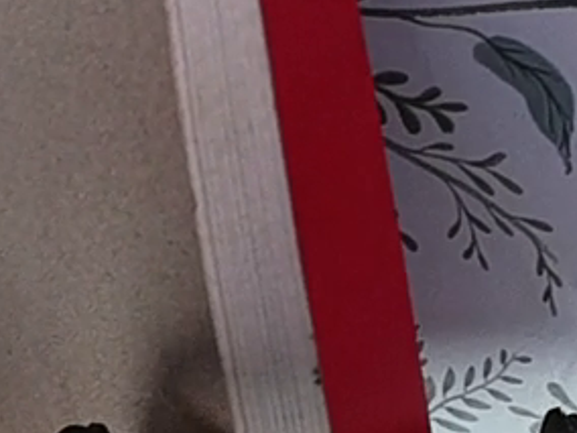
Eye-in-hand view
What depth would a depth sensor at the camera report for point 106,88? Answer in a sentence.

It's 11.0cm away.

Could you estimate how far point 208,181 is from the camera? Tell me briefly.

8.0cm or so.

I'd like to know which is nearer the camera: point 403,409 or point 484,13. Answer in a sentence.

Point 403,409 is nearer.

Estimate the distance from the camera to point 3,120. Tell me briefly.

13.4cm from the camera.

